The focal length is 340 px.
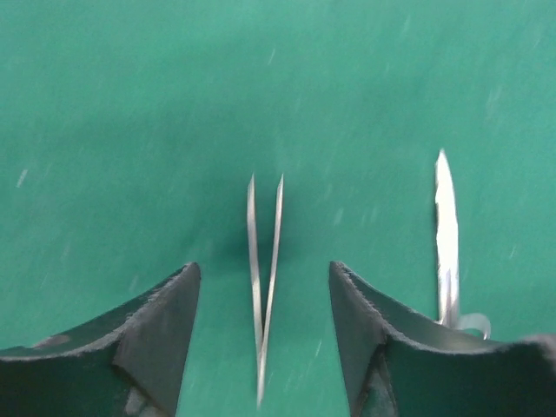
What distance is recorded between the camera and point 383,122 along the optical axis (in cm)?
18.2

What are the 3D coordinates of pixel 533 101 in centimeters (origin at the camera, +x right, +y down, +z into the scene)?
(14.4, -6.3, 19.3)

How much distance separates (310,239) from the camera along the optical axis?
190 millimetres

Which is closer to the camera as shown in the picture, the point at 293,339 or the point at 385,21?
the point at 385,21

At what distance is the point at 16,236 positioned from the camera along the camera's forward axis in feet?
0.55

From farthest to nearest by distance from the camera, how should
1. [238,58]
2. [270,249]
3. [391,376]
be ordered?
[270,249] → [238,58] → [391,376]

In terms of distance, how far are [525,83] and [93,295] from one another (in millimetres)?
265

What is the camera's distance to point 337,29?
169mm

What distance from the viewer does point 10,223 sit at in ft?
0.54

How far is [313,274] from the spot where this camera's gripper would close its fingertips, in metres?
0.05

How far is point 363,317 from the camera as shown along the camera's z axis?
89 mm

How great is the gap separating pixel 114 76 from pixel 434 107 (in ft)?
0.54

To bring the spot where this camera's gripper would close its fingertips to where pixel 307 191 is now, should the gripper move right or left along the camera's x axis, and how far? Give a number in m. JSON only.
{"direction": "right", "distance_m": 0.021}

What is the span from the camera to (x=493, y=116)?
0.19 m

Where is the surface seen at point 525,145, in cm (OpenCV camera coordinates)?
(14.2, -3.9, 19.7)

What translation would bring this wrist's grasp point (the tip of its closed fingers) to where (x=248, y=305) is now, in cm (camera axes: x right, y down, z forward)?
(-1.2, 2.9, 4.3)

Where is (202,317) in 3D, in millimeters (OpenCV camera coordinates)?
(-45, 59, 189)

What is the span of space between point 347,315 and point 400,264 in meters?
0.10

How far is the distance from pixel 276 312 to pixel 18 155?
0.15 m

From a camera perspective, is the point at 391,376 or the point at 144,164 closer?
the point at 391,376

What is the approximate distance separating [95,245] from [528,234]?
0.25 m

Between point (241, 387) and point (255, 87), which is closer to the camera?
point (255, 87)

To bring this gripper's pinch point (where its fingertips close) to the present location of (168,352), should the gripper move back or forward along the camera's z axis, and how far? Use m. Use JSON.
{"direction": "back", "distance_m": 0.048}

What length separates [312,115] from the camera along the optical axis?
176 millimetres

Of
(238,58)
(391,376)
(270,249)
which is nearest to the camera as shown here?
(391,376)

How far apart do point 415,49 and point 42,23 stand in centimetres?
18.0

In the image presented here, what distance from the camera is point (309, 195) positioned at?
185mm
